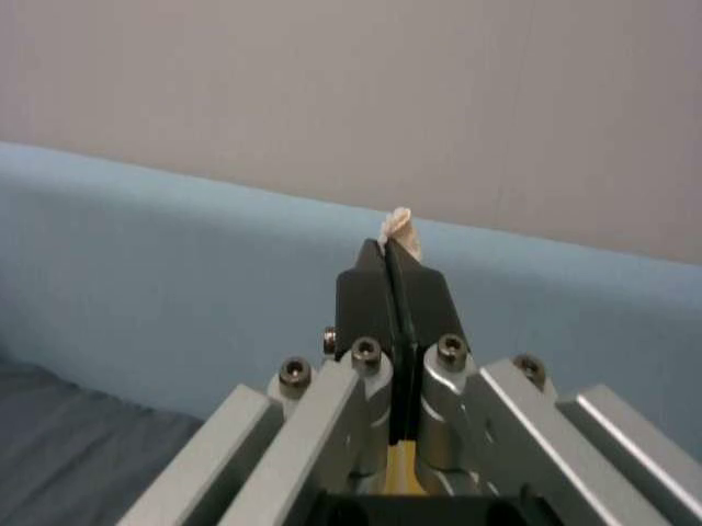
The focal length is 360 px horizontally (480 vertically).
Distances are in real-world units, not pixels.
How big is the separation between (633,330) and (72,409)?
106.4 cm

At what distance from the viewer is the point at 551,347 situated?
0.599 meters

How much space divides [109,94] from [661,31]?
106.1 centimetres

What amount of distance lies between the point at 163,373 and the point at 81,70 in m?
0.527

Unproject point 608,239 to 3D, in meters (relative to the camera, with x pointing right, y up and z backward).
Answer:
(0.504, 0.037, -0.684)

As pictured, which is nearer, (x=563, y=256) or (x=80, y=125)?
(x=563, y=256)

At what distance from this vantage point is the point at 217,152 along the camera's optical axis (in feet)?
2.553

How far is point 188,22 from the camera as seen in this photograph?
0.706 metres

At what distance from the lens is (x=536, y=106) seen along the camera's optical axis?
64.9cm

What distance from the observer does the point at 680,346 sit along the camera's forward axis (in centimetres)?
55.8

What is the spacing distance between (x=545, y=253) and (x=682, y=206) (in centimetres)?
29.2

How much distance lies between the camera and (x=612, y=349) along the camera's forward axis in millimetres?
580

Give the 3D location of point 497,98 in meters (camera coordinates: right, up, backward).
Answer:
(0.277, 0.233, -0.657)

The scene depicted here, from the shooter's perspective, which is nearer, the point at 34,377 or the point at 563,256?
the point at 563,256

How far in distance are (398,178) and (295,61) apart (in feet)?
0.874

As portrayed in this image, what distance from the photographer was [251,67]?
0.713 meters

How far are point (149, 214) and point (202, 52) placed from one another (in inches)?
10.57

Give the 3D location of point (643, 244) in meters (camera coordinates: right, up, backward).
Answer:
(0.564, 0.029, -0.673)

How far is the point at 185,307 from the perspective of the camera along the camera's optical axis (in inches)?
28.26

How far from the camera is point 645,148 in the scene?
0.630m
